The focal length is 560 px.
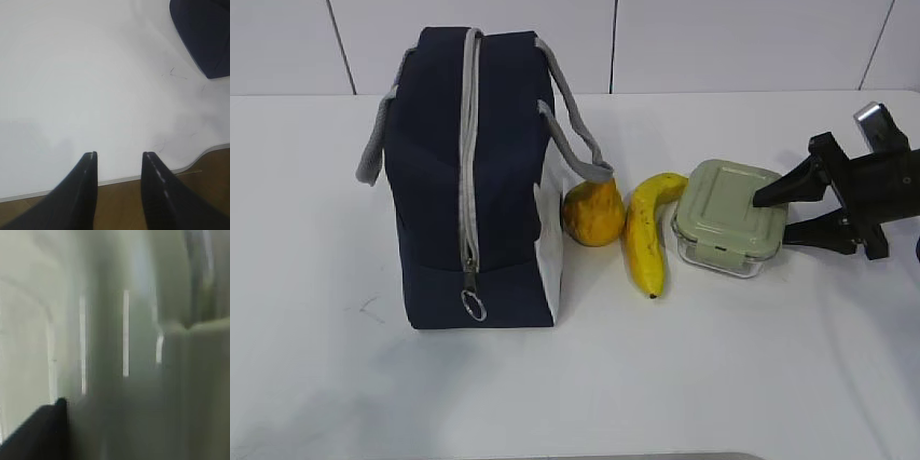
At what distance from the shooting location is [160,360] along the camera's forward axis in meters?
0.10

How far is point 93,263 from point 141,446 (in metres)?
0.03

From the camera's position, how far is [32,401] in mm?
135

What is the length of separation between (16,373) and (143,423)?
0.156 feet

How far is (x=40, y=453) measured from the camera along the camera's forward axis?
9.9 centimetres

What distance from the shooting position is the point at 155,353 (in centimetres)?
9.6

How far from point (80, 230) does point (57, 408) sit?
0.115ft

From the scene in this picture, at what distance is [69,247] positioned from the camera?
101 mm

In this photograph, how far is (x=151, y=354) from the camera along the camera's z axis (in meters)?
0.10

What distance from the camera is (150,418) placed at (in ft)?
0.33

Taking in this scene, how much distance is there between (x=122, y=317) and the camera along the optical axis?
99 mm

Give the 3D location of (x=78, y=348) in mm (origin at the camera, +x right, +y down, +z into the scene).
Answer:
(-7, 1, 105)

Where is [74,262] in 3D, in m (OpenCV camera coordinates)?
(-0.007, -0.015, 0.100)

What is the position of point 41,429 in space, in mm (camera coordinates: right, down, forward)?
(-13, 15, 104)

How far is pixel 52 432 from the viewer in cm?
10.5
